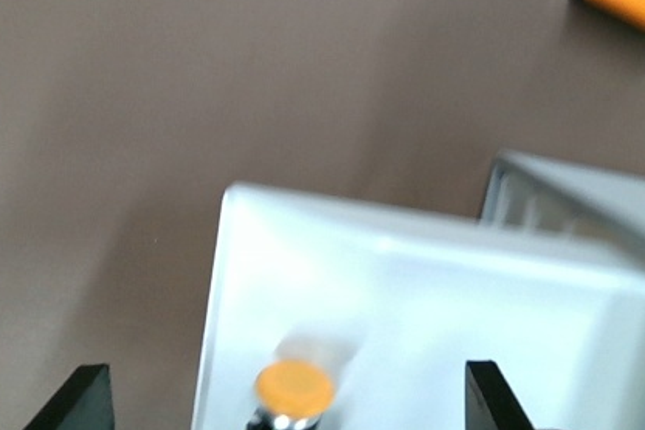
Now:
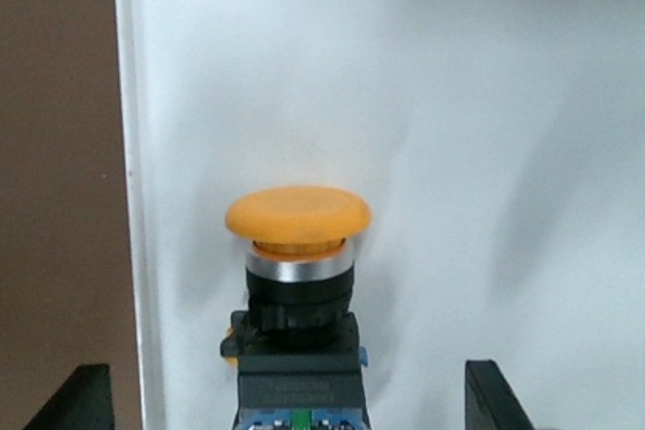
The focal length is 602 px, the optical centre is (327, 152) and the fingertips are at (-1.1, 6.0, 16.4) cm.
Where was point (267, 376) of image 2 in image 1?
out of view
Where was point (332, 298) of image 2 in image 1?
out of view
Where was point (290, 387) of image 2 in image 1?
out of view
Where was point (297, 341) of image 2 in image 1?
out of view
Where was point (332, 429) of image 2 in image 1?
out of view
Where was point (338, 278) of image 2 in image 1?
[308, 429]
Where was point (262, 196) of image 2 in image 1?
[277, 374]
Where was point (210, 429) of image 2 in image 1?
out of view
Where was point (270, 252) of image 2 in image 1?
[276, 409]
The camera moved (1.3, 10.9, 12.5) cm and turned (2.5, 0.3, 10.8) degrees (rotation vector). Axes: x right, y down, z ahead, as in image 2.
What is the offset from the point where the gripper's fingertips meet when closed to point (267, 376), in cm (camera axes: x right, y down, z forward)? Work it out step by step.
Match in image 1: out of view, so can't triangulate
Depth by eye ~ 15.1 cm
Right of the camera = (x - centre x) * depth / focal length = (267 - 327) * 15.1 / 602 = -1.5 cm
Down from the camera = (y - centre y) * depth / focal length = (376 - 152) * 15.1 / 602 = 5.6 cm
From the fingertips = (right, down, depth) - fingertips = (-1.5, 5.6, 15.1) - (-1.1, 6.0, 16.4) = (-0.4, -0.4, -1.3) cm
Would the fingertips close on that exact spot? yes
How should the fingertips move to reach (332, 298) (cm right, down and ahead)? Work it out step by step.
Match in image 1: out of view, so can't triangulate
Depth by eye ~ 15.9 cm
Right of the camera = (x - centre x) * depth / focal length = (332 - 327) * 15.9 / 602 = 0.1 cm
Down from the camera = (y - centre y) * depth / focal length = (298 - 152) * 15.9 / 602 = 3.9 cm
From the fingertips = (right, down, depth) - fingertips = (0.1, 3.9, 15.9) - (-1.1, 6.0, 16.4) = (1.2, -2.1, -0.5) cm
Would the fingertips close on that exact spot? no
